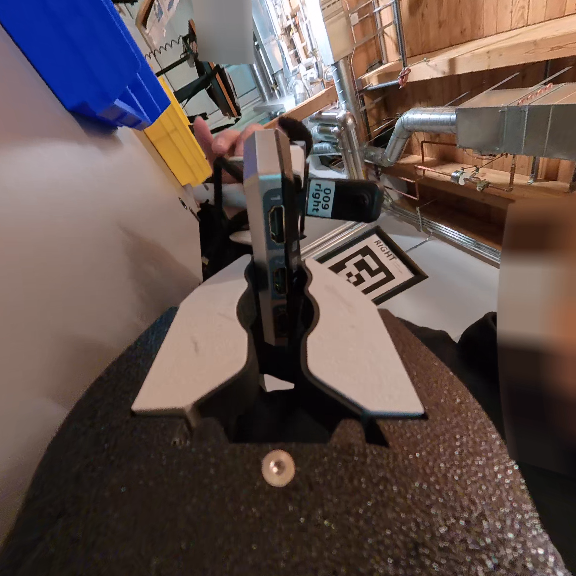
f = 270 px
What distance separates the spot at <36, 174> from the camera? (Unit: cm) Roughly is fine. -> Around 20 centimetres
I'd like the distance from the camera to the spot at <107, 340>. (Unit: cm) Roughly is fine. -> Around 18 centimetres
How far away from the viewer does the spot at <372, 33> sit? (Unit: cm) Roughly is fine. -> Around 344 centimetres
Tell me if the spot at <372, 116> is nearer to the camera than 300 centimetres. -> No
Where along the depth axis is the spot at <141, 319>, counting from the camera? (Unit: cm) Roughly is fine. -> Around 23 centimetres
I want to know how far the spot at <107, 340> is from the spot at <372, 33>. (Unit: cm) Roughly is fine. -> Around 480 centimetres
